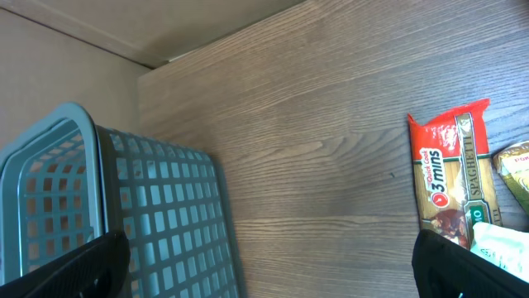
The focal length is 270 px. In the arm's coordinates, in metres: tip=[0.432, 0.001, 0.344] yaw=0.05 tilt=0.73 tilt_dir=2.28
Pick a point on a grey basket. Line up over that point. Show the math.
Grey basket: at (96, 179)
Going straight down, the gripper lands at: (377, 192)
Error right in the picture: about -0.249 m
Error up in the picture: about 0.019 m
Picture right, in the arm's axes = (cos(yaw), sin(yaw)) = (cos(0.05), sin(0.05)) = (0.999, 0.050)
Picture up, in the arm's axes = (-sin(yaw), cos(yaw)) = (-0.050, 0.999)
Move = error right * picture right + error up * picture up = -0.249 * (0.999, 0.050) + 0.019 * (-0.050, 0.999) = (-0.250, 0.007) m
New position = tip + move = (0.432, 0.001) + (-0.250, 0.007) = (0.182, 0.008) m
Distance to move = sqrt((-0.250)^2 + 0.007^2) = 0.250 m
Lined up before moving (within 0.02 m)? 0.250 >= 0.02, so no
